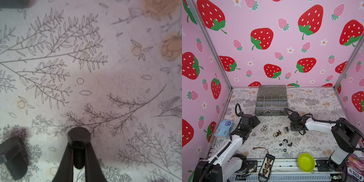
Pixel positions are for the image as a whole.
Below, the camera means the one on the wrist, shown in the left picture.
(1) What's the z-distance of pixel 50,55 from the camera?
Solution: 3.6 inches
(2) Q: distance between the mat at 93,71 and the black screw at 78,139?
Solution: 2.2 inches
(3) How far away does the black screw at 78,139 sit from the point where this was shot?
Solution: 3.1 inches
